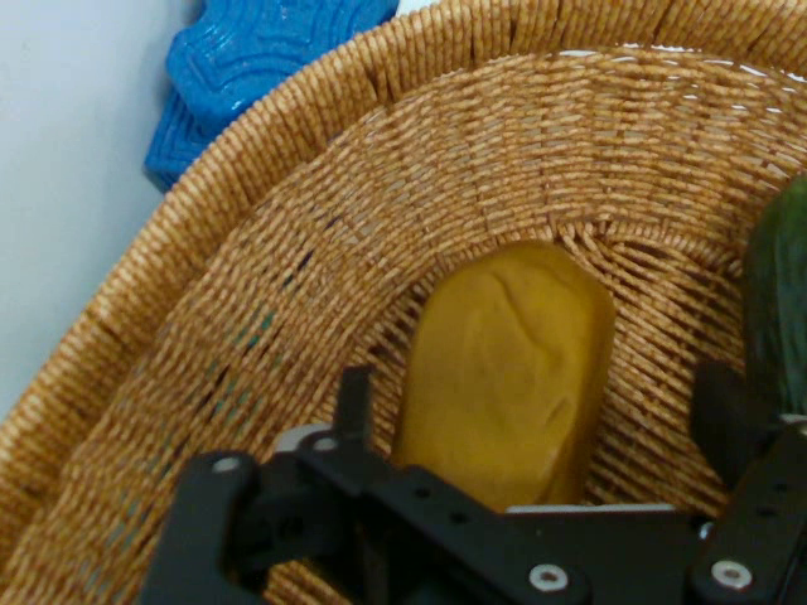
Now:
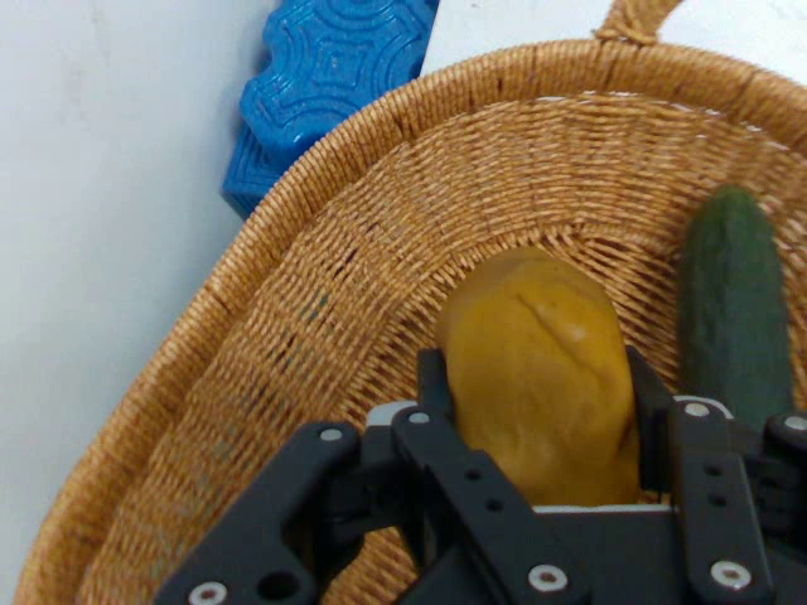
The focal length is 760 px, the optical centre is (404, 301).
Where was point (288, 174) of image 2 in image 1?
[214, 147]
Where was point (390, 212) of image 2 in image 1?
[357, 202]
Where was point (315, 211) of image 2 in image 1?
[255, 200]
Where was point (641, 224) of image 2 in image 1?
[685, 224]
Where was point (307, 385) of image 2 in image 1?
[242, 437]
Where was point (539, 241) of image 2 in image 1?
[551, 244]
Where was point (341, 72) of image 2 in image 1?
[292, 25]
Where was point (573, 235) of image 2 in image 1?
[596, 236]
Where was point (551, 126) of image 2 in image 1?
[574, 91]
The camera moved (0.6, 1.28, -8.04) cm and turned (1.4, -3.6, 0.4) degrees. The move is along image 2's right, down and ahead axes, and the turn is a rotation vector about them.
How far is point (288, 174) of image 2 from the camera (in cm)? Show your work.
In image 1: (214, 147)
Lens distortion: small
Without the rotation = (214, 147) rotated by (-1.4, 3.6, -0.4) degrees = (264, 169)
Parallax in x = 264 − 288 = -24 px
Pixels from centre = 264 − 404 = -140 px
Depth = (focal length × move right − pixels from centre × move ahead) / parallax = (760 × 0.6 − (-140) × (-8.04)) / (-24) = (456 − 1125.6) / (-24) = -669.6 / (-24) = 27.9 cm
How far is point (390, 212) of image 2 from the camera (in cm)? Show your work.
In image 1: (357, 202)
Lens distortion: small
Without the rotation = (357, 202) rotated by (-1.4, 3.6, -0.4) degrees = (404, 221)
Parallax in x = 404 − 390 = 14 px
Pixels from centre = 404 − 404 = 0 px
Depth = (focal length × move right − pixels from centre × move ahead) / parallax = (760 × 0.6 − 0 × (-8.04)) / 14 = (456 − 0) / 14 = 456 / 14 = 32.6 cm
